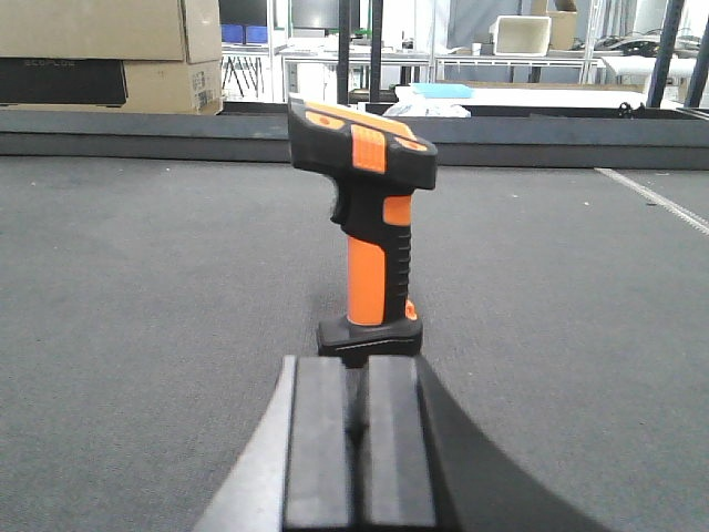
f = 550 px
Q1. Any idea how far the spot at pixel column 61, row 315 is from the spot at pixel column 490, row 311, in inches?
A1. 14.4

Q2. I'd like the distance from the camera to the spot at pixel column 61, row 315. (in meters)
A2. 0.464

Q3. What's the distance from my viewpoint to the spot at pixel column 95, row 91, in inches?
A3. 37.8

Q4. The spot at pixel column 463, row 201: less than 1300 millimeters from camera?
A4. yes

